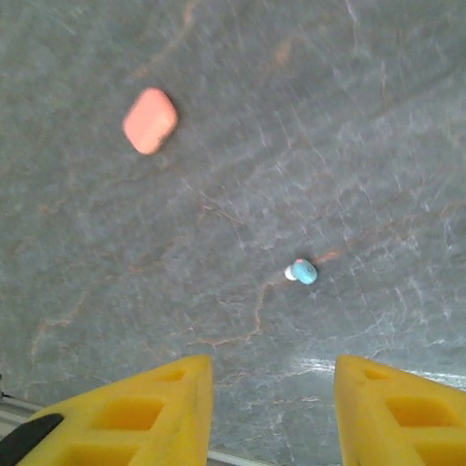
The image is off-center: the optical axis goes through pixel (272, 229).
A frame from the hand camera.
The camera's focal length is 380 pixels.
[request] Locate the loose earbud in 3D relative to the camera. Output x, y, z in m, where the axes are x right, y down, z forward.
[reply] (0.022, 0.034, 0.302)
